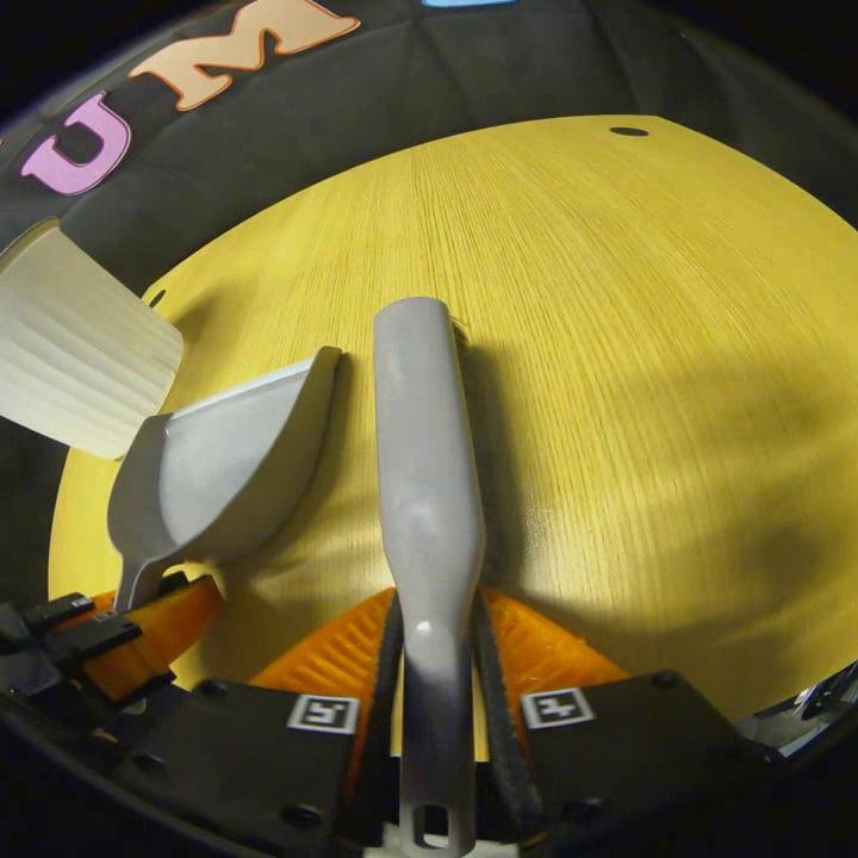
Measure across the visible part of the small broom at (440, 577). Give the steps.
Physical size ≈ 2.7 cm
Edge pixels: (394, 580), (480, 575)
Size in the image = √((480 - 394)² + (580 - 575)²) = 86 px
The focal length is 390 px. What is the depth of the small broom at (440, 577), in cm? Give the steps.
Depth = focal length · physical size / size in the image = 390 · 2.7 / 86 = 12.2 cm
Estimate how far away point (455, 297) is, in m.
0.217
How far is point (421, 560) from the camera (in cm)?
11.7
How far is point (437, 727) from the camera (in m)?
0.096
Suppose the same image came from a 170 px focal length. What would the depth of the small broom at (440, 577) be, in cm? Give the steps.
Depth = focal length · physical size / size in the image = 170 · 2.7 / 86 = 5.3 cm
